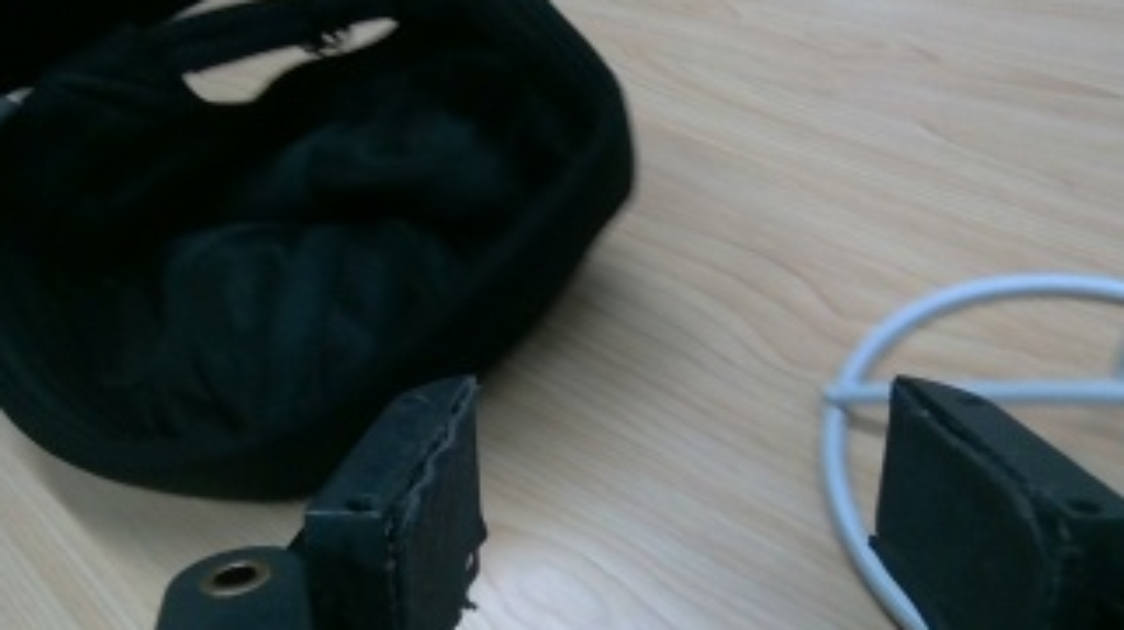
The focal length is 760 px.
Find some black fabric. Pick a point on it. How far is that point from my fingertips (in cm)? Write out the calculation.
Where the fingertips would meet: pixel (674, 439), depth ≈ 11.2 cm
Black fabric: pixel (222, 267), depth ≈ 23.8 cm
Ahead = object depth - fingertip depth = 23.8 - 11.2 = 12.6 cm
Right of the fingertips ≈ -13.2 cm
Down from the fingertips ≈ -4.5 cm
Total distance = √(ahead² + right² + down²) = √(12.6² + (-13.2)² + (-4.5)²) = 18.8 cm
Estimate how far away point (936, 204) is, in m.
0.26
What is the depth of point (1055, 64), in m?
0.30
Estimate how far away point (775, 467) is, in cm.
19.7
